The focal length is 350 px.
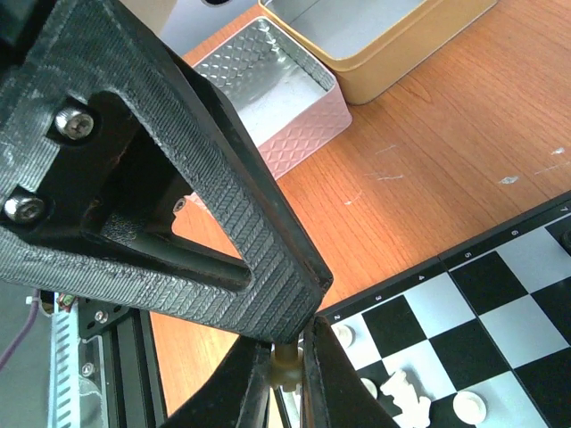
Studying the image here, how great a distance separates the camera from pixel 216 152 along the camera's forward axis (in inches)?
2.83

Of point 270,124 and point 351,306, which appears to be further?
point 270,124

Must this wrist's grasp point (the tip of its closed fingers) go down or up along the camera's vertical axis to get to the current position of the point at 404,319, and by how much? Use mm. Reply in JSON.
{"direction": "down", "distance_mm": 37}

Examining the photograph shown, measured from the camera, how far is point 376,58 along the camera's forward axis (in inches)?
11.94

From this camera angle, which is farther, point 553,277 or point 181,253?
point 553,277

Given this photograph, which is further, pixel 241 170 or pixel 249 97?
pixel 249 97

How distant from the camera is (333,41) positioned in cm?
40.1

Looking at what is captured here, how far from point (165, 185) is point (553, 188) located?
10.18 inches

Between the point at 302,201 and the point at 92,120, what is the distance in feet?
0.83

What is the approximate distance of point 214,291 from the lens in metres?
0.07

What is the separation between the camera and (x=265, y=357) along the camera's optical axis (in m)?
0.07

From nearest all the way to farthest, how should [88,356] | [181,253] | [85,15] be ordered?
[85,15] < [181,253] < [88,356]

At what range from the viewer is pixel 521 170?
253 millimetres

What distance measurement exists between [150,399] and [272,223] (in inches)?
11.65

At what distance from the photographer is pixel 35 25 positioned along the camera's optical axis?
67mm

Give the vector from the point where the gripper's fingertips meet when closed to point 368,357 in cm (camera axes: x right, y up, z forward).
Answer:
(5.3, -6.1, 13.0)

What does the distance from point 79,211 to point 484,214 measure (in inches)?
10.06

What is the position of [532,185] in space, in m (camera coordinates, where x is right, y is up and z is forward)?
(0.176, 0.019, 0.246)

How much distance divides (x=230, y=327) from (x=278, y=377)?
0.062ft

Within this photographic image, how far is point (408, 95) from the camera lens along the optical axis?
1.065 feet

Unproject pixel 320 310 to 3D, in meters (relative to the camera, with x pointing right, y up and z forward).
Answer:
(0.026, -0.072, 0.254)

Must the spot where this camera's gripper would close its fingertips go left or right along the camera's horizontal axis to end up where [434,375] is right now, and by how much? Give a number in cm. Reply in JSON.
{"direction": "right", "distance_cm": 8.8}

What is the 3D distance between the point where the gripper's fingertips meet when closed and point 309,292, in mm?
27

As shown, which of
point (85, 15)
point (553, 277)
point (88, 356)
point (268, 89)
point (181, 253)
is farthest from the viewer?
point (268, 89)

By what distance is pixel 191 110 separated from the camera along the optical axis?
0.07 m

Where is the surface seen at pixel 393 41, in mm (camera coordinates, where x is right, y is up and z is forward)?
(93, 148, 300)

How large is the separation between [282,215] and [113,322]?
313mm
